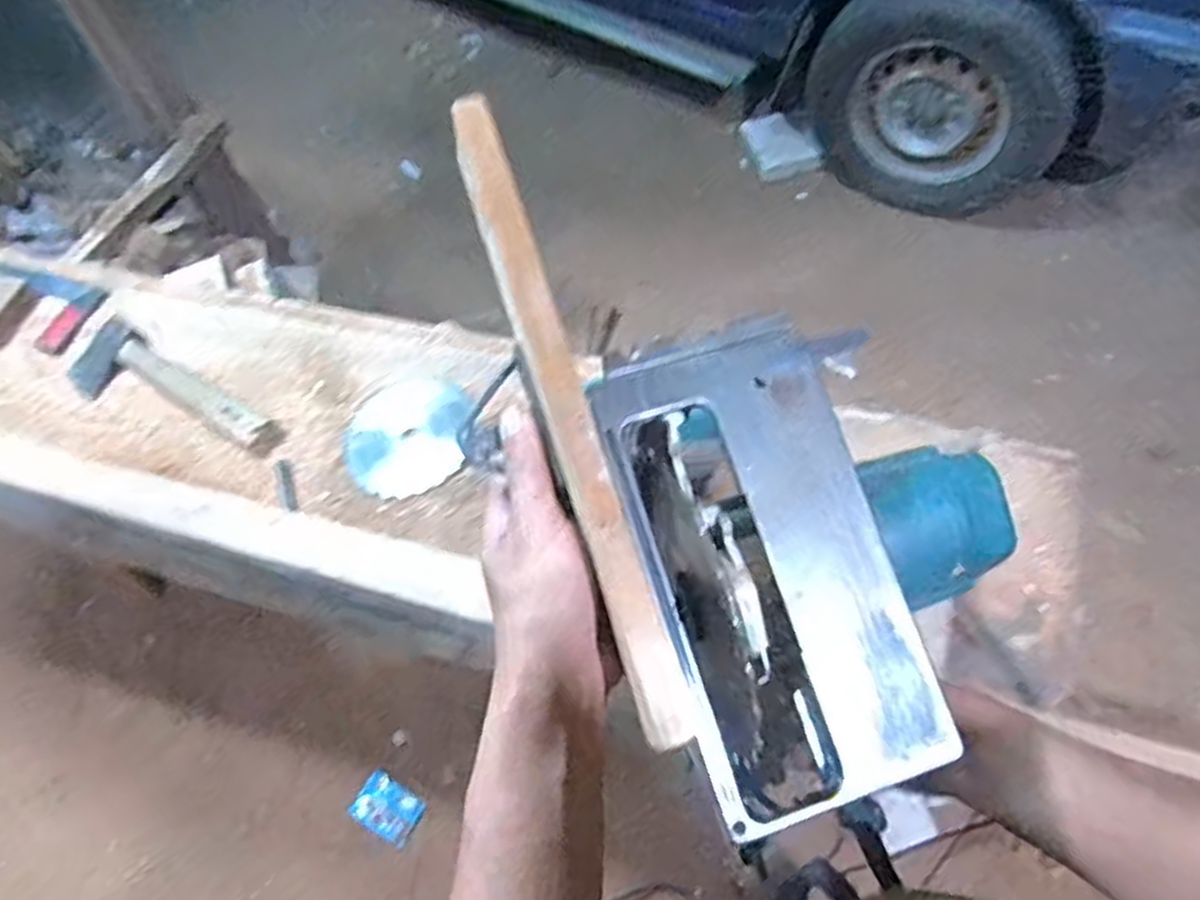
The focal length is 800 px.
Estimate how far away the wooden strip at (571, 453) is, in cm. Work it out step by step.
Endpoints: (459, 96), (678, 747)
True size ≈ 31.8 cm
Apparent size = √((678 - 459)² + (747 - 96)²) = 687 px
Distance from the camera = focal length · true size / apparent size = 800 · 31.8 / 687 = 37.0 cm
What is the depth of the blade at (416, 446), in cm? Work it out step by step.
Endpoints: (343, 456), (464, 456)
True size ≈ 14.9 cm
Apparent size = 464 - 343 = 121 px
Distance from the camera = focal length · true size / apparent size = 800 · 14.9 / 121 = 98.5 cm
